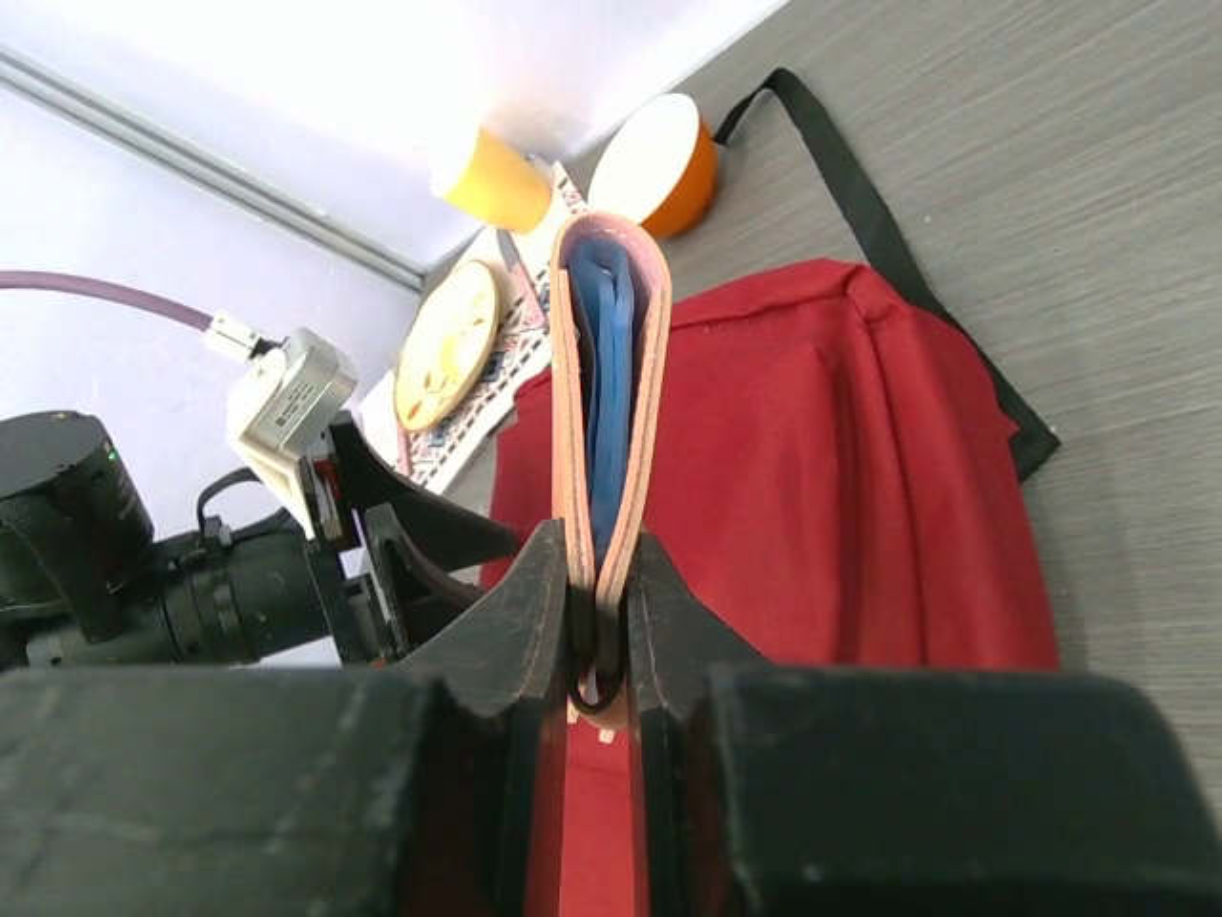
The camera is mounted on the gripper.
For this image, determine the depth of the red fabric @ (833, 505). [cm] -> Roughly 31.1 centimetres.
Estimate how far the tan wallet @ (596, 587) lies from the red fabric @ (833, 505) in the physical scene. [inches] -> Roughly 8.4 inches.
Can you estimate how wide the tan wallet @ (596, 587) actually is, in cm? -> Roughly 1.6 centimetres.
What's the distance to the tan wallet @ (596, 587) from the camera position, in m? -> Roughly 0.119 metres.
